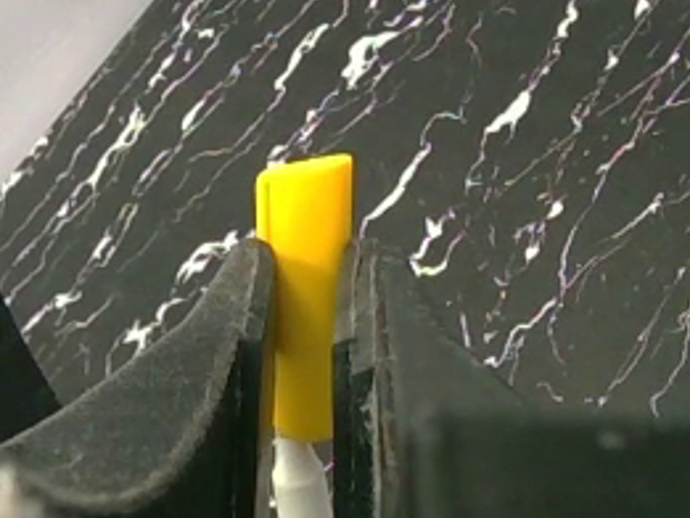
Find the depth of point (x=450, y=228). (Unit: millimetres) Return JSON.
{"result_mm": 483}
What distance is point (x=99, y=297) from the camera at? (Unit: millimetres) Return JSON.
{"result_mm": 615}
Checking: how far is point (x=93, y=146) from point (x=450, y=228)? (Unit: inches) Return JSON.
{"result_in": 12.8}
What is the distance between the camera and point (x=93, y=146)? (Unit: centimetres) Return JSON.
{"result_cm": 71.2}
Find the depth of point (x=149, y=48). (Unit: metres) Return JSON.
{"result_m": 0.743}
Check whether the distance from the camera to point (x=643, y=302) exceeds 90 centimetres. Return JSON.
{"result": false}
